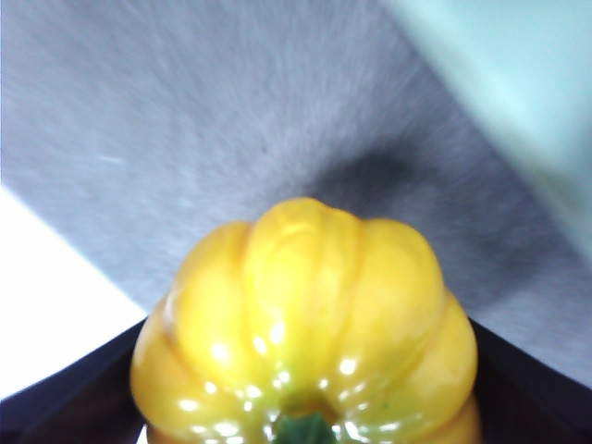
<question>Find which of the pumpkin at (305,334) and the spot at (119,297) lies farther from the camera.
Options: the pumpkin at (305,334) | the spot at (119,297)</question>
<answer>the spot at (119,297)</answer>
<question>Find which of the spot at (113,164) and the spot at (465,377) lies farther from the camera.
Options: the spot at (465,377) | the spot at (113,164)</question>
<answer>the spot at (113,164)</answer>
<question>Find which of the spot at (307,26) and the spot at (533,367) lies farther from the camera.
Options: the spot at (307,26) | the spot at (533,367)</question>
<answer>the spot at (307,26)</answer>
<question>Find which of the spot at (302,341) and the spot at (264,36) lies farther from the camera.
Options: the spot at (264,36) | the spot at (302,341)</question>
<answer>the spot at (264,36)</answer>
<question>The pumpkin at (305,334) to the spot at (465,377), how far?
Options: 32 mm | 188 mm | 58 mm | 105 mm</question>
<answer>32 mm</answer>
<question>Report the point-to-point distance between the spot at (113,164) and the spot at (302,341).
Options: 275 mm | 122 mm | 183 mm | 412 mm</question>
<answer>122 mm</answer>
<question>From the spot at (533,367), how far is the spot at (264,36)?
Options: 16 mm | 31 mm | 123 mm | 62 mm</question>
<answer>123 mm</answer>
